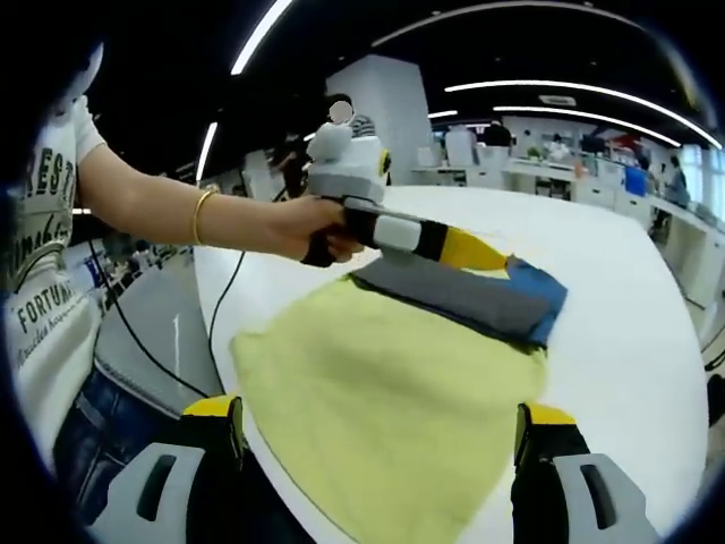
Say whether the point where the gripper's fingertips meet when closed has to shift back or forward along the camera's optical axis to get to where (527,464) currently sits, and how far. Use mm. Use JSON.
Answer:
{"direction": "back", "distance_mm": 72}

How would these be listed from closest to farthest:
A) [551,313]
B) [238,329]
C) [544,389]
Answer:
[544,389] → [551,313] → [238,329]

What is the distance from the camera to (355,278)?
1.353ft

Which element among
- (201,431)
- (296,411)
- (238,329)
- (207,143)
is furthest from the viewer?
(207,143)

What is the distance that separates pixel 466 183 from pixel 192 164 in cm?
505.7

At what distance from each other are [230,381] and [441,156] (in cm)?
300.6

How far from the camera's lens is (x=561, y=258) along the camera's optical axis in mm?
360

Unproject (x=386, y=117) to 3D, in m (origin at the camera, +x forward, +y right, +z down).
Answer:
(2.386, 0.142, -2.128)

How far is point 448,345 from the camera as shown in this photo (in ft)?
0.830

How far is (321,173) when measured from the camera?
189mm

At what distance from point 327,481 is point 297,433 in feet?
0.191

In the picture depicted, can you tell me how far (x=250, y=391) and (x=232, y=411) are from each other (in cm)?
19.0

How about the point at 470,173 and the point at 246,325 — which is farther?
the point at 470,173

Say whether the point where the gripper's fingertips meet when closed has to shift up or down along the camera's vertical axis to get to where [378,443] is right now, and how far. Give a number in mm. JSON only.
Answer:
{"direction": "down", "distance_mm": 71}

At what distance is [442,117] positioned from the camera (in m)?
4.270

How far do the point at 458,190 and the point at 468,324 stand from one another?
0.934 meters

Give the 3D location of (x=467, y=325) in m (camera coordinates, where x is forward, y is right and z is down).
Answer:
(0.271, 0.110, 0.042)

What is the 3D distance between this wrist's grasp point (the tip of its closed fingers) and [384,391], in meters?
0.098

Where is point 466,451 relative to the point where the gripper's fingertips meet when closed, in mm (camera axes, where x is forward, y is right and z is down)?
(20, 60, 70)

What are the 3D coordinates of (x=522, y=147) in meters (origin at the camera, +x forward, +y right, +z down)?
(4.034, 3.395, -3.291)

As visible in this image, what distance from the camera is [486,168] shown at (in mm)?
2056

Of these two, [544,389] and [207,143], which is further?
[207,143]

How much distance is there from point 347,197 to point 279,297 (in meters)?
0.287

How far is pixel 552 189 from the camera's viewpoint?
11.309 ft

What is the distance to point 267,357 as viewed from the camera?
0.927 ft

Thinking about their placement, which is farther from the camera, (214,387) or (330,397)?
(214,387)

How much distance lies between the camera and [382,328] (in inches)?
11.75
